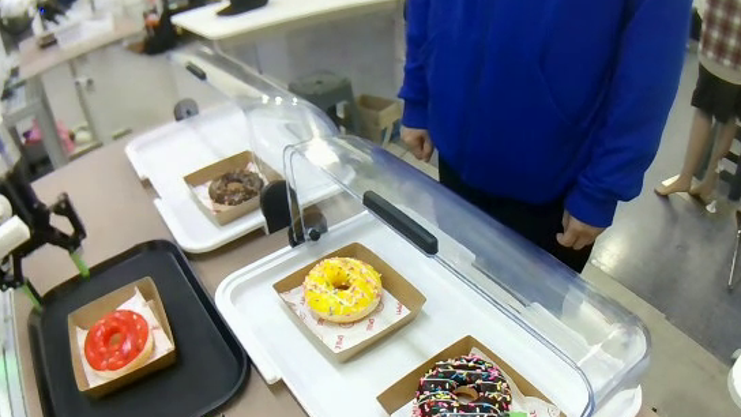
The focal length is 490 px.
depth of the red donut located at x=117, y=338
Give it in inches. Answer: 21.1
How far off is the yellow donut located at x=342, y=286 from whoever took this picture (inches)? Answer: 23.5
Can you estimate how wide the yellow donut located at x=342, y=286 actually is (inches)? Answer: 3.6
